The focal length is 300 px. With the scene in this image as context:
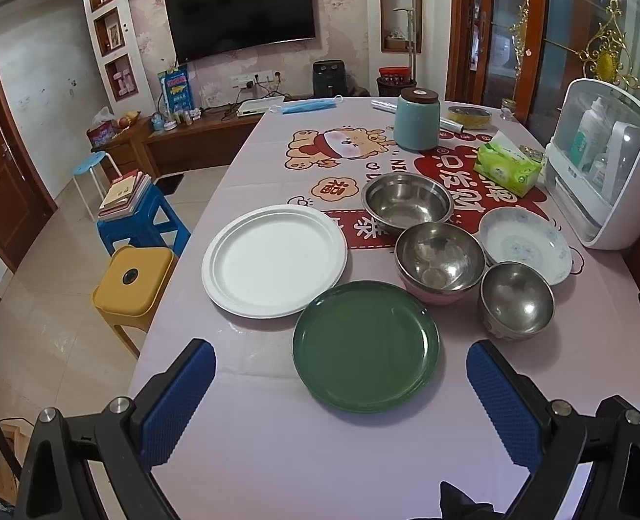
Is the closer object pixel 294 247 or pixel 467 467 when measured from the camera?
pixel 467 467

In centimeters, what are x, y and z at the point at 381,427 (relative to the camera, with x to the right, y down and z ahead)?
(6.5, 18.6, 29.2)

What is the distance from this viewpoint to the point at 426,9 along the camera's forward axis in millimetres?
1383

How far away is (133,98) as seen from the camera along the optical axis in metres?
1.960

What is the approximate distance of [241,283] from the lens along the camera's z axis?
17.69 inches

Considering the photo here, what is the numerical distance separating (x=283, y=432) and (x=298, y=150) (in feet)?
2.018

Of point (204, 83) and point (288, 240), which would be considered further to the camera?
point (204, 83)

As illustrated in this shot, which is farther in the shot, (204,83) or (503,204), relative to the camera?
(204,83)

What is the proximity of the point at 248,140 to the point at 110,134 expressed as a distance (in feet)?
6.504

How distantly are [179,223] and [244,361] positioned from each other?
1301 mm

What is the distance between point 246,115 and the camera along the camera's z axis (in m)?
1.902

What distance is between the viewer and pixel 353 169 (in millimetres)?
628

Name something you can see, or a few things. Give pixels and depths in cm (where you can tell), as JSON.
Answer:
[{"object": "white plate", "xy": [275, 260], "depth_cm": 47.3}, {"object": "teal jar", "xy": [416, 119], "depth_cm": 60.0}, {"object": "green tissue pack", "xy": [509, 167], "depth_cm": 51.3}, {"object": "dark green plate", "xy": [365, 345], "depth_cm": 35.6}, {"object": "white dish cabinet", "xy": [608, 164]}, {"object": "blue-patterned white dish", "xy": [525, 244], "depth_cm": 43.6}]

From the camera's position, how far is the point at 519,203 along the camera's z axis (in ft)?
1.683

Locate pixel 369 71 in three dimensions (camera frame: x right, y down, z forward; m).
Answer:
(0.336, -1.360, 1.848)

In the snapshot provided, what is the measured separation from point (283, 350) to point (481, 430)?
26.3 cm

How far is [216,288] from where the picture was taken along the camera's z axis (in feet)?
1.446

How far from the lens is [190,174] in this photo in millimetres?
2185
